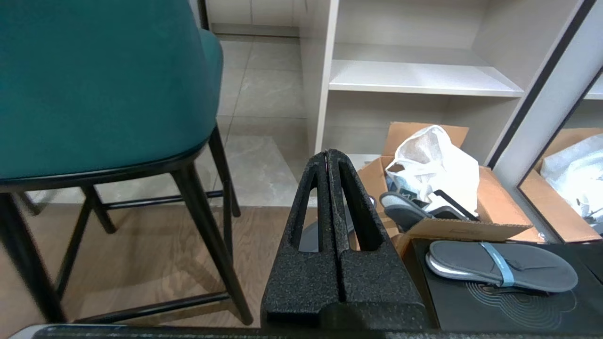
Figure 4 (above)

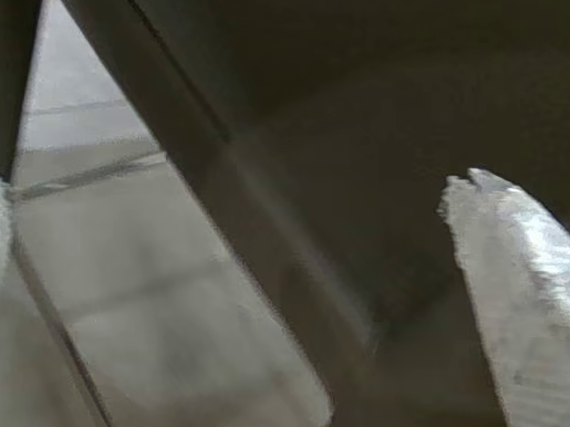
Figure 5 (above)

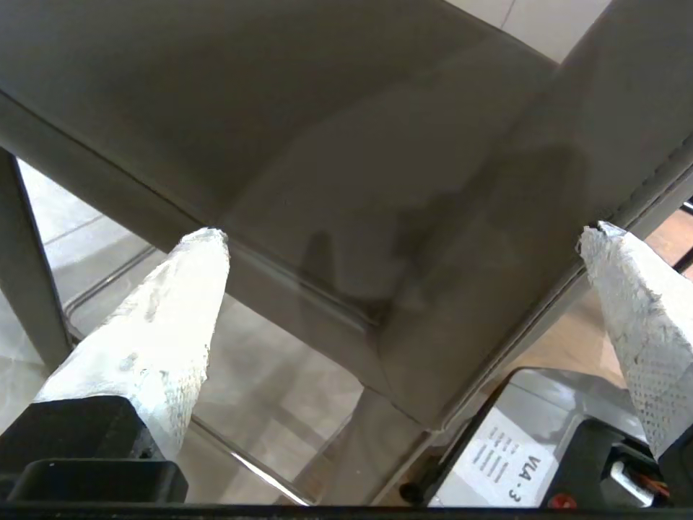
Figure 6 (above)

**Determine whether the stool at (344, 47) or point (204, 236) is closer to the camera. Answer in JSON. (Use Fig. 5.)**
{"result": "stool at (344, 47)"}

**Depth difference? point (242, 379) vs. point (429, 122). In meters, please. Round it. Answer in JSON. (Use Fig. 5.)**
{"result_m": 0.56}

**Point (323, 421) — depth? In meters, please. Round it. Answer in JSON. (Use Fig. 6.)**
{"result_m": 0.81}

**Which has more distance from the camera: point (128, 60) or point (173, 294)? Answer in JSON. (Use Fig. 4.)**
{"result": "point (173, 294)"}

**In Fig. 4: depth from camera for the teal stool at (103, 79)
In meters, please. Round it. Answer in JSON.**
{"result_m": 0.29}

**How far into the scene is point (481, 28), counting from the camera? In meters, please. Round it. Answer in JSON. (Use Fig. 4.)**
{"result_m": 1.04}

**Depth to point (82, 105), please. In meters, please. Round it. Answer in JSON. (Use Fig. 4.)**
{"result_m": 0.30}

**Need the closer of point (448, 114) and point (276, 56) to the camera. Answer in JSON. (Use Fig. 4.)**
{"result": "point (448, 114)"}

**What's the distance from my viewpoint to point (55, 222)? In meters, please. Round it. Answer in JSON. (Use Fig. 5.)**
{"result_m": 0.92}

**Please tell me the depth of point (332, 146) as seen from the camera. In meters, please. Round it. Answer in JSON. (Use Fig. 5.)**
{"result_m": 0.30}

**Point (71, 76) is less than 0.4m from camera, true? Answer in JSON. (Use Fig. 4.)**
{"result": true}

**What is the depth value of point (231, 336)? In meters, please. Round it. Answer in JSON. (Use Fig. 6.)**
{"result_m": 0.86}

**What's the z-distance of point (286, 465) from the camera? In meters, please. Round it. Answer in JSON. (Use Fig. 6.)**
{"result_m": 0.75}

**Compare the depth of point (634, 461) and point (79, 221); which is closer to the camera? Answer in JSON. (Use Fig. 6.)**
{"result": "point (634, 461)"}

